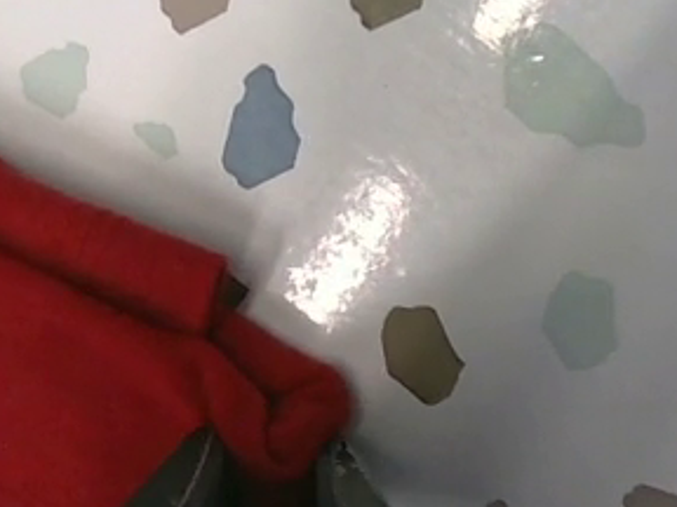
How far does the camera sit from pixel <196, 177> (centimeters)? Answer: around 14.8 centimeters
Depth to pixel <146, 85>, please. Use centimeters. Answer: around 14.8 centimeters
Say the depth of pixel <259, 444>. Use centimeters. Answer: around 14.1 centimeters
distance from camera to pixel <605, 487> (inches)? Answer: around 5.3 inches
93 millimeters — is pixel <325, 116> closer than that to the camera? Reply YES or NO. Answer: NO
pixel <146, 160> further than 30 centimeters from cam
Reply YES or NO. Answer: NO
